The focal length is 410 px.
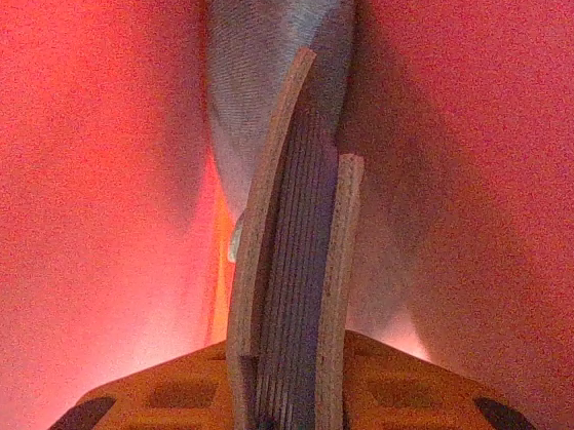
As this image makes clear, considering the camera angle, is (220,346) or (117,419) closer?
(117,419)

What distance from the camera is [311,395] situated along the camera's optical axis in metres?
0.062

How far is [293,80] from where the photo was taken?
7.2 cm

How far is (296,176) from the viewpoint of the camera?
0.070m

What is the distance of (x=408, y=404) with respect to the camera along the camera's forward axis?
7.2cm

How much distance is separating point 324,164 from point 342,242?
0.047 feet

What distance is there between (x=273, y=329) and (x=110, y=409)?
2.7cm

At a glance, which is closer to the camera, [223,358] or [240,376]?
[240,376]

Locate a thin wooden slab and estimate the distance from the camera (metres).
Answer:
(340, 260), 0.068 metres

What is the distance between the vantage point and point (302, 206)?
0.070m

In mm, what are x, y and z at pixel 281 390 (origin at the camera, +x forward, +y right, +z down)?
(61, -1, 26)

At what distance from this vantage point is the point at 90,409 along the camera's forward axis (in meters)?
0.061

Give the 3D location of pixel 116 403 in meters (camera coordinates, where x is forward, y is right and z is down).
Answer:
(0.063, -0.026, 0.029)

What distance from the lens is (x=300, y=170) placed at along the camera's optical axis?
0.071 m

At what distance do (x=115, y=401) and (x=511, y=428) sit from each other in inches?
2.31

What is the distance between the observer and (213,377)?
71 mm
